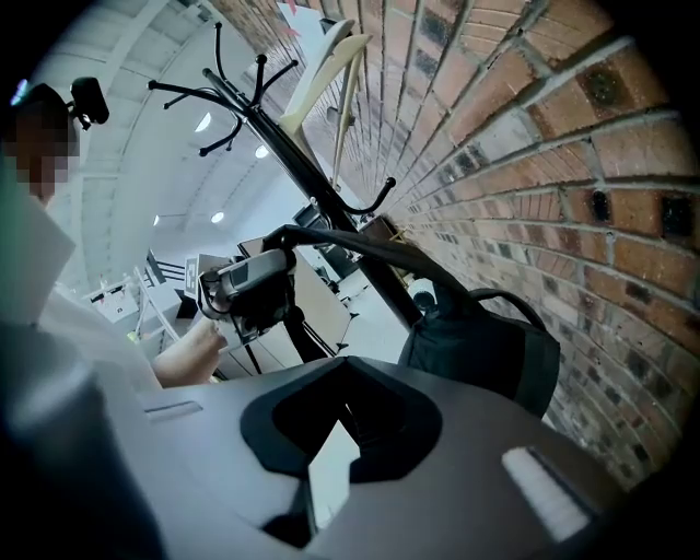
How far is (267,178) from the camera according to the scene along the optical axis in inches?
194.16

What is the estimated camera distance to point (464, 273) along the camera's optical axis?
0.751 metres

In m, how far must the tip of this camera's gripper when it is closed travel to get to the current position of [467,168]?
0.424

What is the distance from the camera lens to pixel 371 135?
0.572 meters

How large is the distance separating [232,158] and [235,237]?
2.914 metres

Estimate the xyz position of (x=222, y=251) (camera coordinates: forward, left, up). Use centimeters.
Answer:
(511.2, 467.3, 100.0)

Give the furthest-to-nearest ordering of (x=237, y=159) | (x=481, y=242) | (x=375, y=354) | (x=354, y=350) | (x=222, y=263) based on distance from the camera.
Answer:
(x=237, y=159) → (x=354, y=350) → (x=375, y=354) → (x=481, y=242) → (x=222, y=263)

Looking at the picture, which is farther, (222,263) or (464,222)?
(464,222)

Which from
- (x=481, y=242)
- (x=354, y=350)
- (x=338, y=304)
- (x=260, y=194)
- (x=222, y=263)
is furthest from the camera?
(x=260, y=194)

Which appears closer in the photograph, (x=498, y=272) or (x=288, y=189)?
(x=498, y=272)

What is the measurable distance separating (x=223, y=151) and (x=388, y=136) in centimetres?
585.3

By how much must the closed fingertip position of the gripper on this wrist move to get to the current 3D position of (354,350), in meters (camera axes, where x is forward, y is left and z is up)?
(1.757, -0.056, -0.802)

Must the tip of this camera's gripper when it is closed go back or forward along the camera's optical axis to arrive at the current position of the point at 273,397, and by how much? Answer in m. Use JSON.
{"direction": "back", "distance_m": 0.049}

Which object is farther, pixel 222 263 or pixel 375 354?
pixel 375 354

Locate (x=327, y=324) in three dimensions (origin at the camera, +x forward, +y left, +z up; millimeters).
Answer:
(2156, 311, -615)

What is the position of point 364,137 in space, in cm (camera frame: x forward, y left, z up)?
(64.6, -6.6, 67.3)

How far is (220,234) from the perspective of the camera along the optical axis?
531.9 cm

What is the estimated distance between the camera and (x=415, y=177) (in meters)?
0.552

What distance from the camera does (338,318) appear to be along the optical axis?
7.917ft

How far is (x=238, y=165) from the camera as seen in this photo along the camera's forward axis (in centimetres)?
429.6

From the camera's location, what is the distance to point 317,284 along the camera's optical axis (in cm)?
246.8

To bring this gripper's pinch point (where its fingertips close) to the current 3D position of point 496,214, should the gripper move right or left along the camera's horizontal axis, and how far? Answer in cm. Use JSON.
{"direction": "right", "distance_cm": 33.3}

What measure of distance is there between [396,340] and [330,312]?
109.5 cm

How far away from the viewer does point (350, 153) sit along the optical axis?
117.3 cm

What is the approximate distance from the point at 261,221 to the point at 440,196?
20.613 feet

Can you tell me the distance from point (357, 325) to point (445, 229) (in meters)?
1.987

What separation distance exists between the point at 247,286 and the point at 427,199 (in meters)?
0.687
